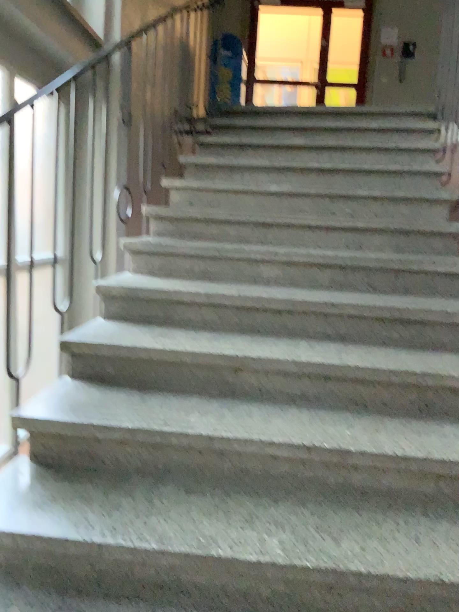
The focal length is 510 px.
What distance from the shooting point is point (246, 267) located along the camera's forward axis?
2365 millimetres

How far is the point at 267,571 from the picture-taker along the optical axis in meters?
1.20

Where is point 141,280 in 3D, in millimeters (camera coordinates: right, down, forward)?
(-387, -87, 2258)

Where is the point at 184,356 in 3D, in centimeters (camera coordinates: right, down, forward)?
(-16, 20, 180)

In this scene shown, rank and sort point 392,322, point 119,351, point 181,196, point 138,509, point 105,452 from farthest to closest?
1. point 181,196
2. point 392,322
3. point 119,351
4. point 105,452
5. point 138,509

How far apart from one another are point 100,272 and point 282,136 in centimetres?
185

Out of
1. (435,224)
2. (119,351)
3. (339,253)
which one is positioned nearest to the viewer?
(119,351)

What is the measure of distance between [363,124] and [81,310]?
251 cm

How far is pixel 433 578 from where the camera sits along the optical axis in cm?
118

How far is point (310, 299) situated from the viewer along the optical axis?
6.94ft

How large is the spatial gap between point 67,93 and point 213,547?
2275 mm

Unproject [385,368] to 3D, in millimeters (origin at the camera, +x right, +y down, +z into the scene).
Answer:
(532, 234, 1737)

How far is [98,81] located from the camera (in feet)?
9.11

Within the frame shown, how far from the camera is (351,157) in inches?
126

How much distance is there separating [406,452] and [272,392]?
0.47m

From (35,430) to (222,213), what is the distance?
1.64 metres

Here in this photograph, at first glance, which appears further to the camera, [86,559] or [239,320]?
[239,320]

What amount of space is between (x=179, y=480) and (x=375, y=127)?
9.95ft

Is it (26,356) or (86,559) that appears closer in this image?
(86,559)

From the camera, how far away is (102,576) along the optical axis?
128 cm

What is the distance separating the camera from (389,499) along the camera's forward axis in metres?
1.47

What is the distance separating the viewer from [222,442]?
1516mm

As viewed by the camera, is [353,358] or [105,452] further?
[353,358]
